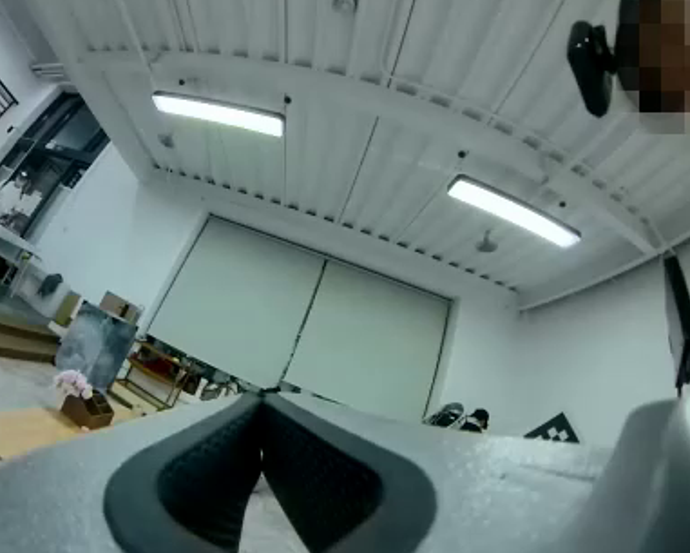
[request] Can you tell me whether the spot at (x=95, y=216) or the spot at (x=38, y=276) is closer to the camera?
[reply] The spot at (x=38, y=276).
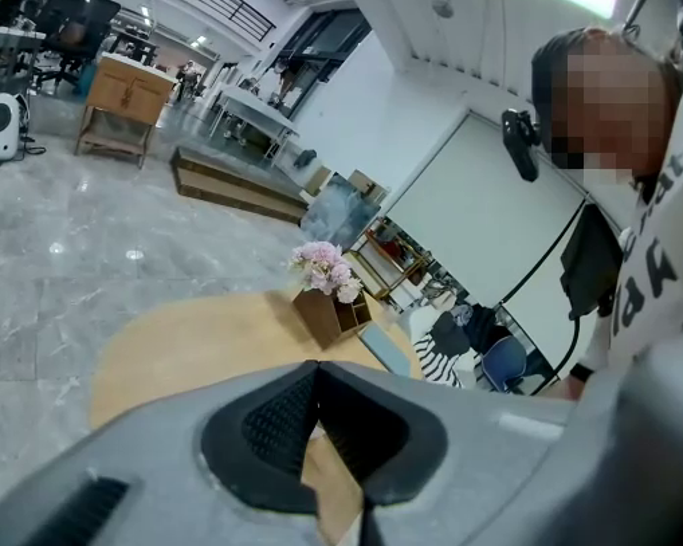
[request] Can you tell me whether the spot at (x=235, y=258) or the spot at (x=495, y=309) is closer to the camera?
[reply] The spot at (x=235, y=258).
